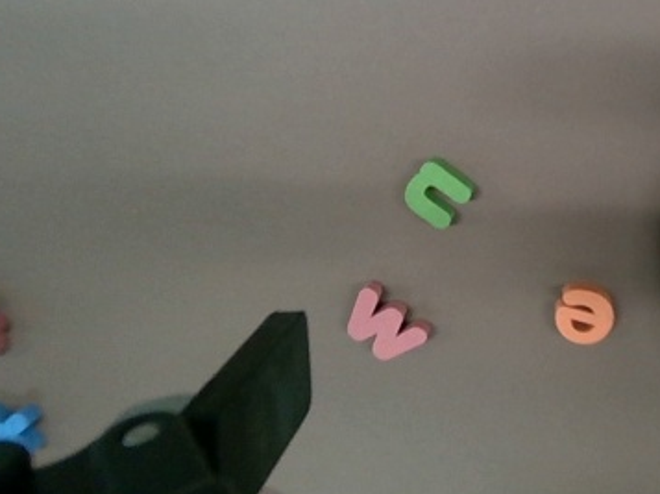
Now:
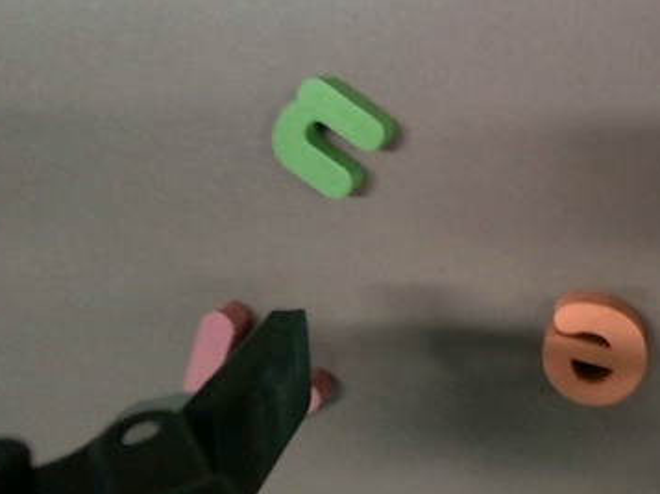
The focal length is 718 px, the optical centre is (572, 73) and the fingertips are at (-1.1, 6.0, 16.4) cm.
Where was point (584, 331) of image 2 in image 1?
[579, 304]
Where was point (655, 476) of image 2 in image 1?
[616, 381]
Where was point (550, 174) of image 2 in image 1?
[563, 216]
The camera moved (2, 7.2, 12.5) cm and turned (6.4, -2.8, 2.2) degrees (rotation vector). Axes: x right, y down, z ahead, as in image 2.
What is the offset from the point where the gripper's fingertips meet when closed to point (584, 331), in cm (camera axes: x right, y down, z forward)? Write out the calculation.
Same point in image 1: (579, 304)
Lens distortion: small
With the camera's turn undone = (579, 304) rotated by (-6.4, 2.8, -2.2) degrees = (626, 396)
Shift in y = 396 − 331 = 65 px
Pixels from centre = 396 − 73 = 323 px
Depth = (focal length × move down − pixels from centre × move ahead) / shift = (718 × 7.2 − 323 × 12.5) / 65 = (5169.6 − 4037.5) / 65 = 1132.1 / 65 = 17.4 cm
Right of the camera = (x − centre x) × depth / focal length = (584 − 572) × 17.4 / 718 = 0.3 cm
Down from the camera = (y − centre y) × depth / focal length = (331 − 73) × 17.4 / 718 = 6.3 cm
Offset = (right, down, depth) − fingertips = (0.3, 6.3, 17.4) − (-1.1, 6.0, 16.4) = (1.4, 0.3, 1.0) cm
Is that point where the fingertips would close? maybe
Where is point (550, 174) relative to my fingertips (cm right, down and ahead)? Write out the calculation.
Same point in image 1: (563, 216)
Lens distortion: small
With the camera's turn undone = (563, 216) rotated by (-6.4, 2.8, -2.2) degrees = (606, 301)
Shift in y = 301 − 174 = 127 px
Pixels from centre = 301 − 73 = 228 px
Depth = (focal length × move down − pixels from centre × move ahead) / shift = (718 × 7.2 − 228 × 12.5) / 127 = (5169.6 − 2850) / 127 = 2319.6 / 127 = 18.3 cm
Right of the camera = (x − centre x) × depth / focal length = (550 − 572) × 18.3 / 718 = -0.6 cm
Down from the camera = (y − centre y) × depth / focal length = (174 − 73) × 18.3 / 718 = 2.6 cm
Offset = (right, down, depth) − fingertips = (-0.6, 2.6, 18.3) − (-1.1, 6.0, 16.4) = (0.5, -3.4, 1.9) cm
Is that point where the fingertips would close? no
